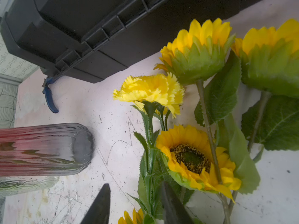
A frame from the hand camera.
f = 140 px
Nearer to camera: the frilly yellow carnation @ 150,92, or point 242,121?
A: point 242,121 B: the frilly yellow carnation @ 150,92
B: the frilly yellow carnation @ 150,92
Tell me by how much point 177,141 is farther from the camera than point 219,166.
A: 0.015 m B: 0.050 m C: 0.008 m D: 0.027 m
D: 0.027 m
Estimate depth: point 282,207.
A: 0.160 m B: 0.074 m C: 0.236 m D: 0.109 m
A: 0.160 m
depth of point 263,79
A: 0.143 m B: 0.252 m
A: 0.143 m
